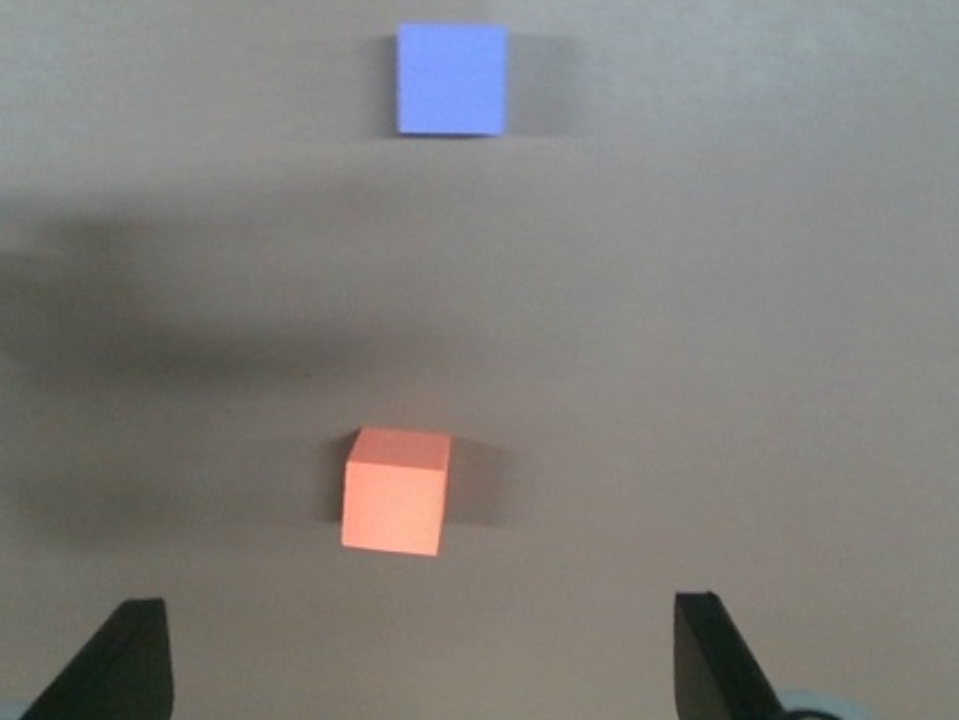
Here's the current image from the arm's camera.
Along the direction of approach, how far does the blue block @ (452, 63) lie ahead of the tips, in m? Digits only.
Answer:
0.333
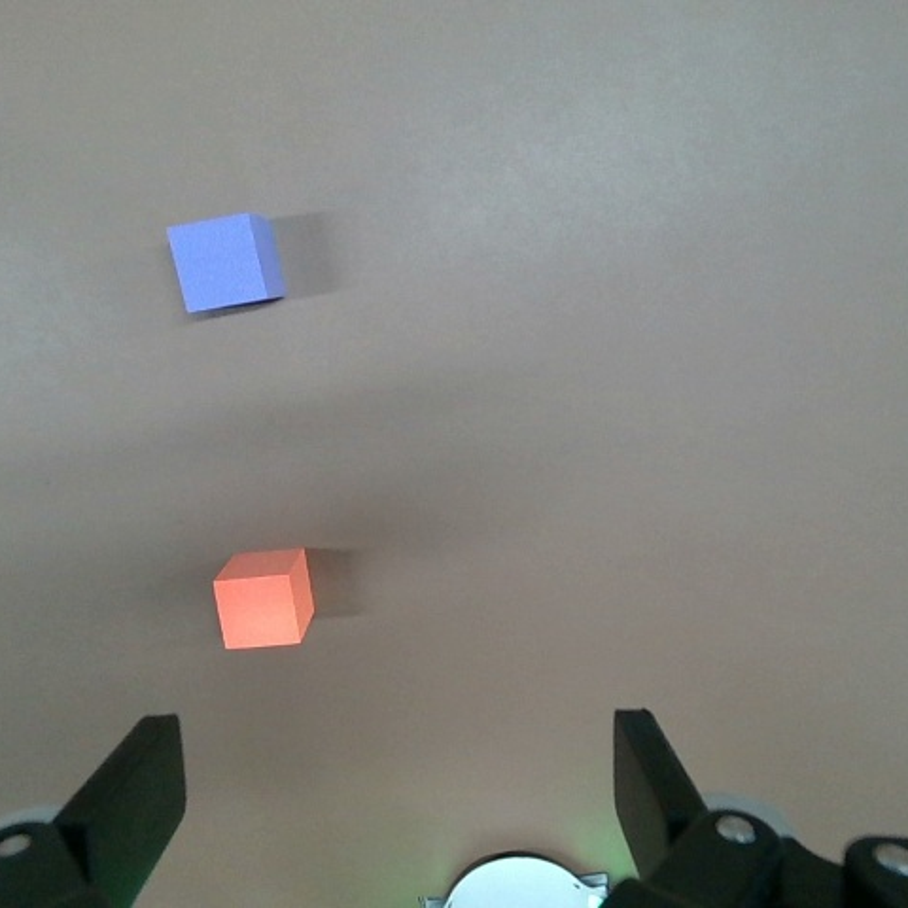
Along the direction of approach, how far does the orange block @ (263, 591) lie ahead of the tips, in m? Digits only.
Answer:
0.407
